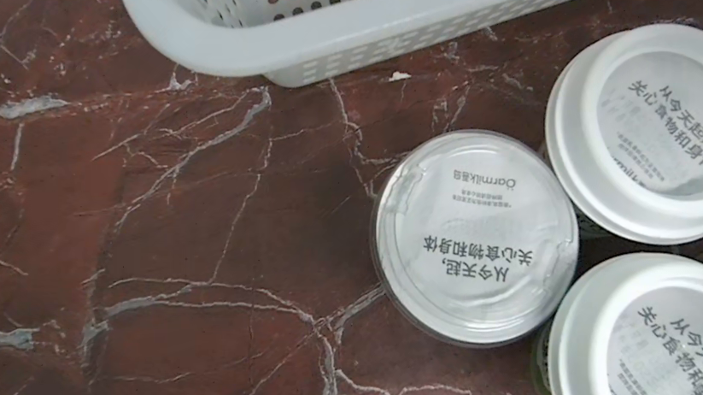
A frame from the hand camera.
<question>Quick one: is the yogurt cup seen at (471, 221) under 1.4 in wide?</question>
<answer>no</answer>
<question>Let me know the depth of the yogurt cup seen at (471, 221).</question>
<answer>I'd estimate 20.8 cm.</answer>
